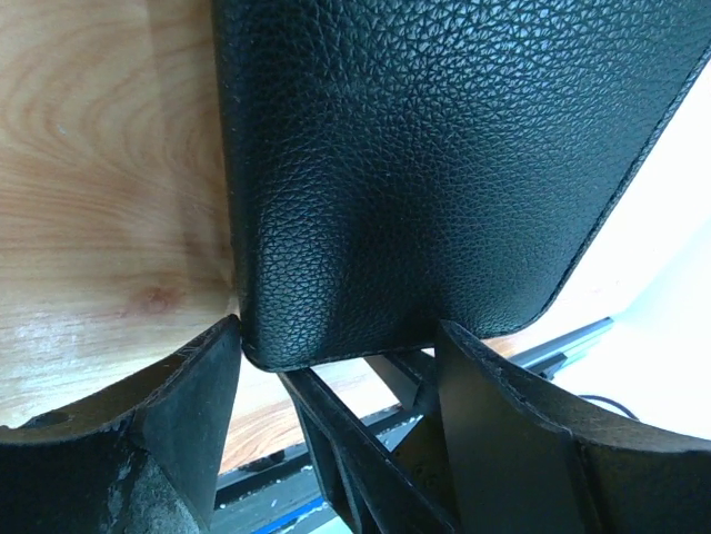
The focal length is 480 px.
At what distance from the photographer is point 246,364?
177 mm

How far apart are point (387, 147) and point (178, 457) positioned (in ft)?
0.244

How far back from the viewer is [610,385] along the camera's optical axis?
0.803m

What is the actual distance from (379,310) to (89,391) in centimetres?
8.7

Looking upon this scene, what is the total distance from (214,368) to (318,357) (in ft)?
0.134

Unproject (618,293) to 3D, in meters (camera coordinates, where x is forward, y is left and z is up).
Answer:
(0.604, -0.327, -0.033)

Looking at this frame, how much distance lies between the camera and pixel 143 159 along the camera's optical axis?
0.102 metres

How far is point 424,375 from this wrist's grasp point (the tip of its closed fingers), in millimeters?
31

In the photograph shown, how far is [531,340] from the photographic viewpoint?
479 millimetres

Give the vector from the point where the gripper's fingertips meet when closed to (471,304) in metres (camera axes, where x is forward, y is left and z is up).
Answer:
(0.003, -0.042, 0.007)

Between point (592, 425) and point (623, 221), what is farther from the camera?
point (623, 221)

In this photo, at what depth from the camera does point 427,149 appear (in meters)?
0.108

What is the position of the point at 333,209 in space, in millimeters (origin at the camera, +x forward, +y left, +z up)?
(111, 5, 13)

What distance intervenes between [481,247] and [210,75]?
0.083 meters

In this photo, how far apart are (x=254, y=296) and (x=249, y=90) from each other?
0.053 m

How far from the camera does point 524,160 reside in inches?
4.70

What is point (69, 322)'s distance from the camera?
0.116 metres

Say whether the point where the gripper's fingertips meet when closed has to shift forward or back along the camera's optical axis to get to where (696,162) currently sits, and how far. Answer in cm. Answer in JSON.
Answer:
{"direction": "forward", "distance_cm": 27.2}

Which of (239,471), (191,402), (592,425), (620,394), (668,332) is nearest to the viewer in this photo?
(592,425)

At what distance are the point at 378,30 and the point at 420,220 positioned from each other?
0.157 ft

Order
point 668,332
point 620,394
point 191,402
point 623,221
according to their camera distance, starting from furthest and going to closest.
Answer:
point 620,394, point 668,332, point 623,221, point 191,402

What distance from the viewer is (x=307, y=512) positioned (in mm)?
341

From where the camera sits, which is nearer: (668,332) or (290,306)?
(290,306)

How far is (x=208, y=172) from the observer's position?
4.51 inches

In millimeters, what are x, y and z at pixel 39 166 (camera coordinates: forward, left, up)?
(89, 60, 19)

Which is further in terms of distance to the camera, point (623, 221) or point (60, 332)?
point (623, 221)

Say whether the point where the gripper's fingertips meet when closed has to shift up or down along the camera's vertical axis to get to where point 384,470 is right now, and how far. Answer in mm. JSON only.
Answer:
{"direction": "down", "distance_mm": 37}
